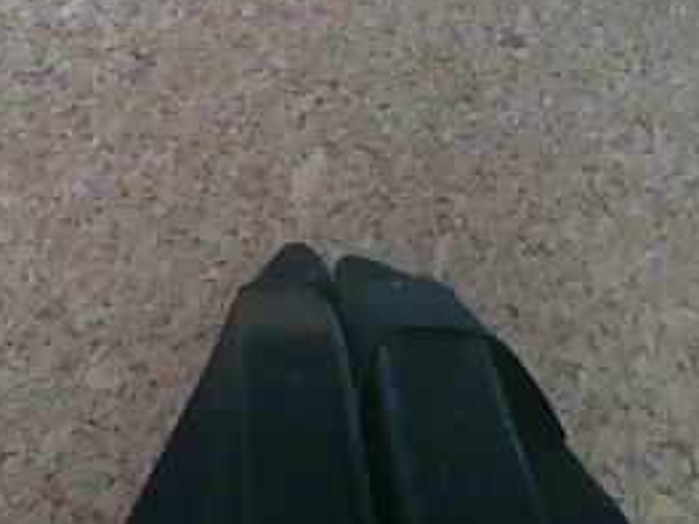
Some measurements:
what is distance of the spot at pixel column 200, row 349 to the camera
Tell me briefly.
The depth of the spot at pixel column 200, row 349 is 10.4 centimetres.
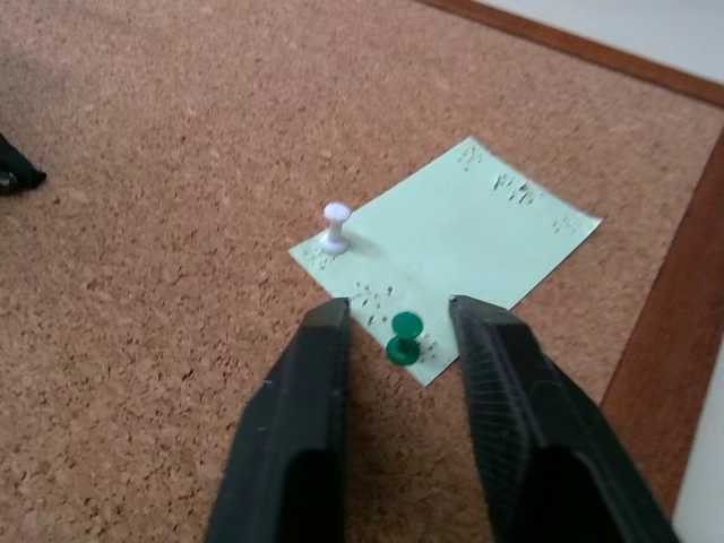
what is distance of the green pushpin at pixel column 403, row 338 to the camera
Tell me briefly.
The depth of the green pushpin at pixel column 403, row 338 is 9.5 centimetres.
